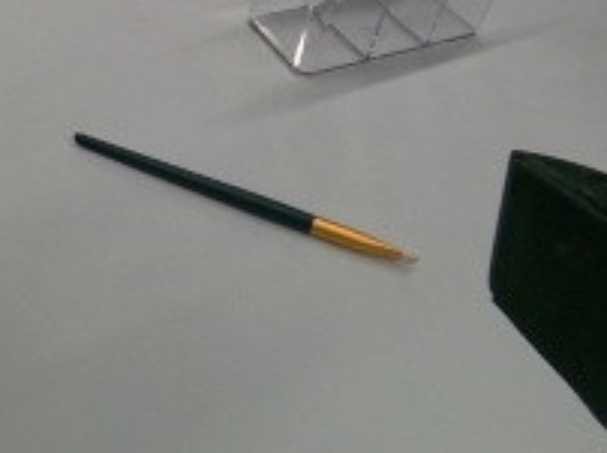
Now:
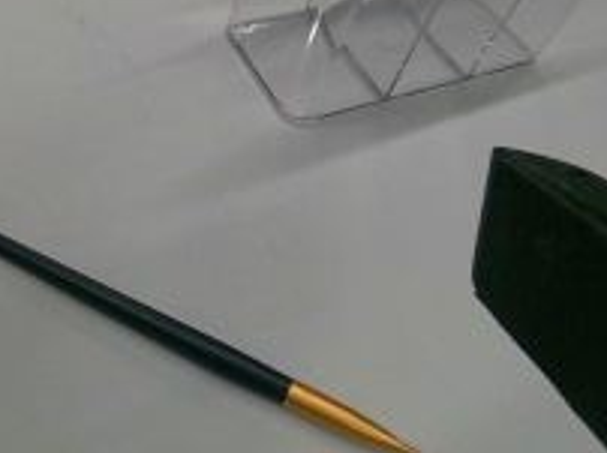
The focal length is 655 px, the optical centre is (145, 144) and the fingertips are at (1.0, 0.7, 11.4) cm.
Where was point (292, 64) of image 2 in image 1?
[298, 36]
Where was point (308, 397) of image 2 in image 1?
[327, 226]
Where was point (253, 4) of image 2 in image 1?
[266, 3]
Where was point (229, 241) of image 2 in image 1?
[263, 145]
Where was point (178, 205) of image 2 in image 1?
[224, 126]
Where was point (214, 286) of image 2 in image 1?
[255, 171]
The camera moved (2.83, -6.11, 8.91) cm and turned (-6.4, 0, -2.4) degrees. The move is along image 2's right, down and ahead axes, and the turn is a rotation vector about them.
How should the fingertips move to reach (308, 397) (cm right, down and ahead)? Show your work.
In image 1: (327, 226)
Lens distortion: small
Corrected for the turn = (327, 226) rotated by (6.4, 0, 2.4) degrees = (323, 160)
Parallax in y = 160 - 397 = -237 px
Pixels from centre = 160 - 144 = 16 px
Depth = (focal length * move down - pixels from centre * move ahead) / parallax = (655 * (-6.11) - 16 * 8.91) / (-237) = (-4002.05 - 142.56) / (-237) = -4144.61 / (-237) = 17.5 cm
Right of the camera = (x - centre x) * depth / focal length = (308 - 145) * 17.5 / 655 = 4.4 cm
Down from the camera = (y - centre y) * depth / focal length = (397 - 144) * 17.5 / 655 = 6.8 cm
From the fingertips = (right, down, depth) - fingertips = (4.4, 6.8, 17.5) - (1.0, 0.7, 11.4) = (3.4, 6.1, 6.1) cm
Is that point where the fingertips would close? no
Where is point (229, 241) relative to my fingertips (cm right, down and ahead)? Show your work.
In image 1: (263, 145)
Lens distortion: small
Corrected for the turn = (263, 145) rotated by (6.4, 0, 2.4) degrees = (265, 77)
Parallax in y = 77 - 241 = -164 px
Pixels from centre = 77 - 144 = -67 px
Depth = (focal length * move down - pixels from centre * move ahead) / parallax = (655 * (-6.11) - (-67) * 8.91) / (-164) = (-4002.05 - (-596.97)) / (-164) = -3405.08 / (-164) = 20.8 cm
Right of the camera = (x - centre x) * depth / focal length = (229 - 145) * 20.8 / 655 = 2.7 cm
Down from the camera = (y - centre y) * depth / focal length = (241 - 144) * 20.8 / 655 = 3.1 cm
From the fingertips = (right, down, depth) - fingertips = (2.7, 3.1, 20.8) - (1.0, 0.7, 11.4) = (1.7, 2.4, 9.4) cm
Is that point where the fingertips would close? no
